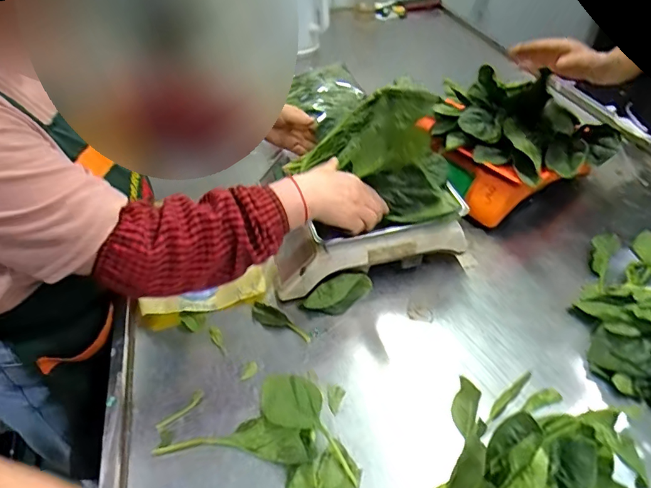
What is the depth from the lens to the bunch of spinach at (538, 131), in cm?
77.2
